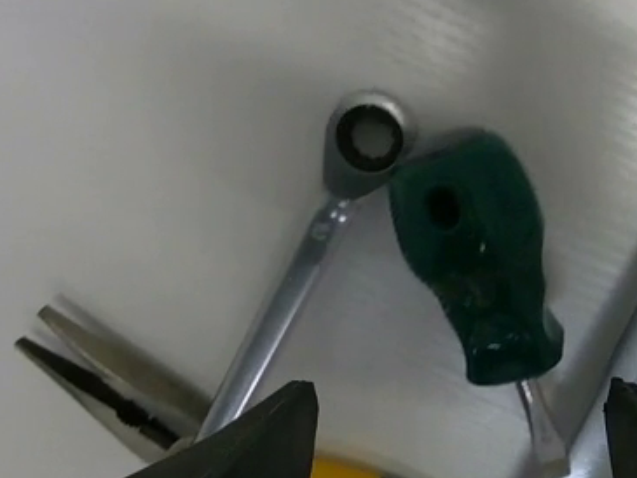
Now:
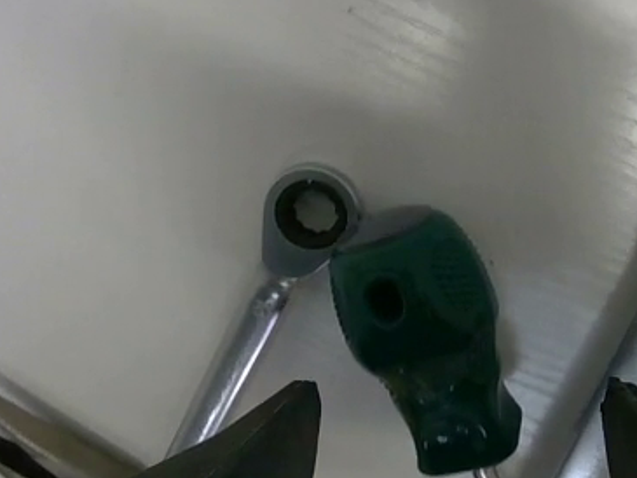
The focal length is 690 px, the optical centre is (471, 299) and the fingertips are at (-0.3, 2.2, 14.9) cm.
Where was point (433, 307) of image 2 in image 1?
[486, 218]
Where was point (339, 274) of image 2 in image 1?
[399, 187]
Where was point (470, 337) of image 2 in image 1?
[519, 250]
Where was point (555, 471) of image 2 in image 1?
[595, 390]
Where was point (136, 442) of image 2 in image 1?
[195, 366]
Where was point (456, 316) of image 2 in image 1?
[506, 228]
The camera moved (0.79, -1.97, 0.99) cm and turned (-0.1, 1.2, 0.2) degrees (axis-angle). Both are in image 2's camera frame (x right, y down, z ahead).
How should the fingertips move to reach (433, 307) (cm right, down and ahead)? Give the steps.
In image 1: (486, 218)
Lens distortion: small
Without the rotation = (486, 218) rotated by (0.1, -1.2, -0.2) degrees = (471, 217)
Parallax in y = 217 - 307 = -90 px
Pixels from centre = 217 - 299 = -82 px
Depth = (focal length * move down - pixels from centre * move ahead) / parallax = (690 * (-1.97) - (-82) * 0.99) / (-90) = (-1359.3 - (-81.18)) / (-90) = -1278.12 / (-90) = 14.2 cm
Right of the camera = (x - centre x) * depth / focal length = (433 - 471) * 14.2 / 690 = -0.8 cm
Down from the camera = (y - centre y) * depth / focal length = (307 - 299) * 14.2 / 690 = 0.2 cm
From the fingertips = (right, down, depth) - fingertips = (-0.8, 0.2, 14.2) - (-0.3, 2.2, 14.9) = (-0.5, -2.0, -0.7) cm
Would the fingertips close on that exact spot? no
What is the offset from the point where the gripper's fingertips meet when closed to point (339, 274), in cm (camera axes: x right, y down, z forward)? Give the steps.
In image 1: (399, 187)
Lens distortion: small
Without the rotation = (399, 187) rotated by (0.1, -1.2, -0.2) degrees = (384, 186)
Parallax in y = 186 - 274 = -88 px
Pixels from centre = 186 - 299 = -113 px
Depth = (focal length * move down - pixels from centre * move ahead) / parallax = (690 * (-1.97) - (-113) * 0.99) / (-88) = (-1359.3 - (-111.87)) / (-88) = -1247.43 / (-88) = 14.2 cm
Right of the camera = (x - centre x) * depth / focal length = (339 - 471) * 14.2 / 690 = -2.7 cm
Down from the camera = (y - centre y) * depth / focal length = (274 - 299) * 14.2 / 690 = -0.5 cm
From the fingertips = (right, down, depth) - fingertips = (-2.7, -0.5, 14.2) - (-0.3, 2.2, 14.9) = (-2.4, -2.7, -0.7) cm
Would the fingertips close on that exact spot? no
